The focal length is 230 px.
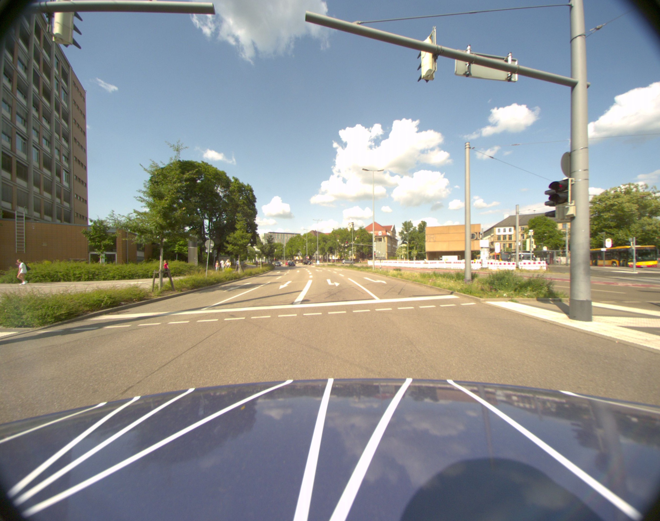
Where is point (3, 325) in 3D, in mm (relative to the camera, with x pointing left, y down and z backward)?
(8224, 1567, -5810)

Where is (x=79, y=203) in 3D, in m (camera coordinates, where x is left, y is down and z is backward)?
(49.55, -11.62, -45.60)

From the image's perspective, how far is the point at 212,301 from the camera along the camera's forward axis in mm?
10253

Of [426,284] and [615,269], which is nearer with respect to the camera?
[426,284]

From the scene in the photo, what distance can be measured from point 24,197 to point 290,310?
46017mm

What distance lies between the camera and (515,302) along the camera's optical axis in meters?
7.75

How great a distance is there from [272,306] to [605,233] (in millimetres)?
96096

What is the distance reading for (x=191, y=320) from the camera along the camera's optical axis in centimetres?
691

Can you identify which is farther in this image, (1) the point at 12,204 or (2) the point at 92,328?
(1) the point at 12,204

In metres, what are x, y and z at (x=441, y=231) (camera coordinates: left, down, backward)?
(-20.53, -5.96, -43.35)

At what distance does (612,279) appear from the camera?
1661cm

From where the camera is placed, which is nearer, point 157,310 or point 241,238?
point 157,310

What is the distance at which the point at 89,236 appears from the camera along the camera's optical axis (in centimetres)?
1901

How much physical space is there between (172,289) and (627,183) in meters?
101

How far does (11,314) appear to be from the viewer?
5917 mm

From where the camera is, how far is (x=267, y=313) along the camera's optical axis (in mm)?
7448

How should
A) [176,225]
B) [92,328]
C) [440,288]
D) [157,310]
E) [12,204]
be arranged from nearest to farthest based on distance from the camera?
[92,328] < [157,310] < [440,288] < [176,225] < [12,204]

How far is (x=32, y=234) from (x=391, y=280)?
3186 cm

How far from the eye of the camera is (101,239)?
1958 cm

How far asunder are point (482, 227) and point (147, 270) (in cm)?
4753

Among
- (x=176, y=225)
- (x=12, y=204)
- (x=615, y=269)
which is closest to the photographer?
(x=176, y=225)

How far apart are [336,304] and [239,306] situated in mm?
3642

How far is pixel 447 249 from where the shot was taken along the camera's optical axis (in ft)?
141
